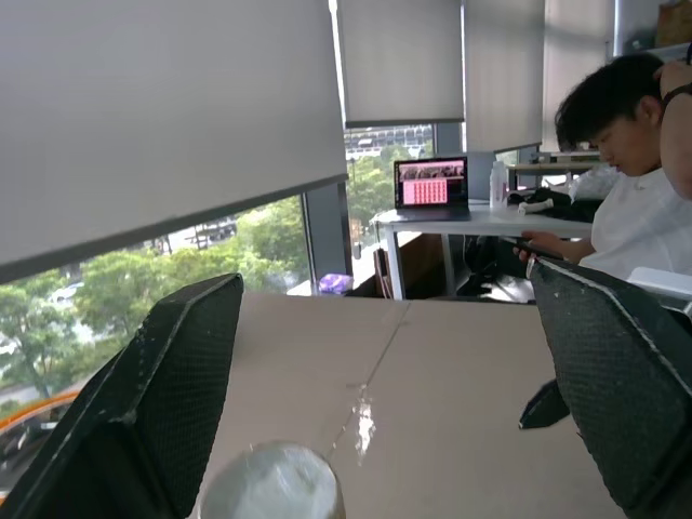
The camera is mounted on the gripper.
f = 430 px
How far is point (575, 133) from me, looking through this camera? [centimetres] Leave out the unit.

88.3

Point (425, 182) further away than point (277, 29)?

yep

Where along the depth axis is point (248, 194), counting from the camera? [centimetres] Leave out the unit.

94.8

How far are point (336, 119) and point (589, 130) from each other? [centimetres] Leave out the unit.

58.7

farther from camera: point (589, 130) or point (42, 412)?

point (589, 130)

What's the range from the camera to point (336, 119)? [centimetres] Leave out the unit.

111.1

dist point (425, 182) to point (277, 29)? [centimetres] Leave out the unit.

50.3

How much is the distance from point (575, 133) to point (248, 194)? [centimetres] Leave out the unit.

70.8

